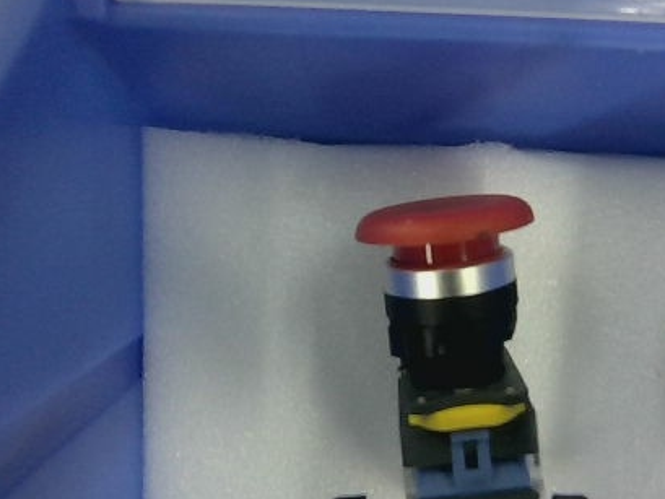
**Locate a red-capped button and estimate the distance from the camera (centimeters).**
column 449, row 335, 16 centimetres

